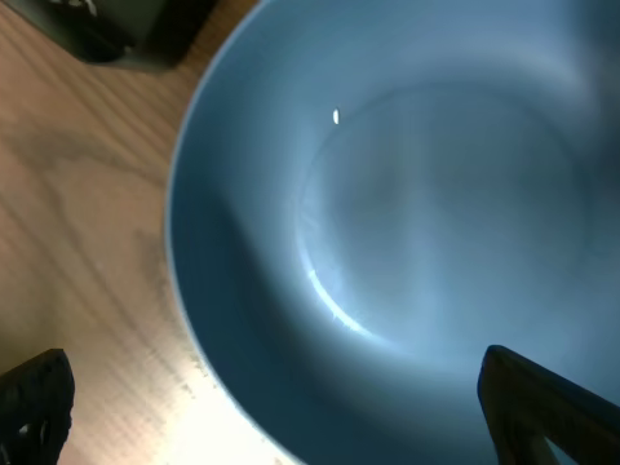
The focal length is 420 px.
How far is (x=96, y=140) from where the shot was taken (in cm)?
21.4

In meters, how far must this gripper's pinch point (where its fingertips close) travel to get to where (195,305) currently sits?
0.08

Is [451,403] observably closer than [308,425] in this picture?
No

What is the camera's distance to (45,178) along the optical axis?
0.22m

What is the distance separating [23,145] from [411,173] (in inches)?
8.30

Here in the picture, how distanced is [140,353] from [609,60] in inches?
9.87

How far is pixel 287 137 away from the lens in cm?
19.4

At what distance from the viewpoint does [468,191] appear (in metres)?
0.18

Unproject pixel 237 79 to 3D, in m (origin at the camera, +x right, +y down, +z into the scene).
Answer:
(-0.028, -0.058, 0.157)

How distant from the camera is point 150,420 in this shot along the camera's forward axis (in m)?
0.22

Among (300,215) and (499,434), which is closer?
(499,434)

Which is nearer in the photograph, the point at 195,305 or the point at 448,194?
the point at 195,305

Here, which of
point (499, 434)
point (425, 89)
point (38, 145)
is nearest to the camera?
point (499, 434)

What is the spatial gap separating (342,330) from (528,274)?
0.08m

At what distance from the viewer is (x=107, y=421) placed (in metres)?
0.23

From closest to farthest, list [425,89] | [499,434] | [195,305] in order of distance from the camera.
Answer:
[499,434], [195,305], [425,89]

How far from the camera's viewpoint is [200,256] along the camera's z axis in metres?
0.17

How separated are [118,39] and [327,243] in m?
0.15

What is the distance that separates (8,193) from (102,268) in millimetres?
75

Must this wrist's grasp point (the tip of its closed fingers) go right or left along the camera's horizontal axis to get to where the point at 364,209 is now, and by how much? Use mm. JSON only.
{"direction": "right", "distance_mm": 34}

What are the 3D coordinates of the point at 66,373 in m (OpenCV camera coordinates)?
(-0.055, 0.032, 0.089)

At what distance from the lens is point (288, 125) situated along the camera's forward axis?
0.631 feet

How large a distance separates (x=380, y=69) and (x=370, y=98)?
13 millimetres

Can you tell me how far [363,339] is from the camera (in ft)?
0.65

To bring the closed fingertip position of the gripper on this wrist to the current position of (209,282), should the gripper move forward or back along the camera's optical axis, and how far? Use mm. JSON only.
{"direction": "forward", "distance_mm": 78}

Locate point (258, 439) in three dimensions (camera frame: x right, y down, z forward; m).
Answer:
(-0.026, 0.107, 0.213)

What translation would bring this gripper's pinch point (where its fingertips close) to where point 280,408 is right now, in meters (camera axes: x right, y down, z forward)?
(-0.002, 0.036, 0.072)
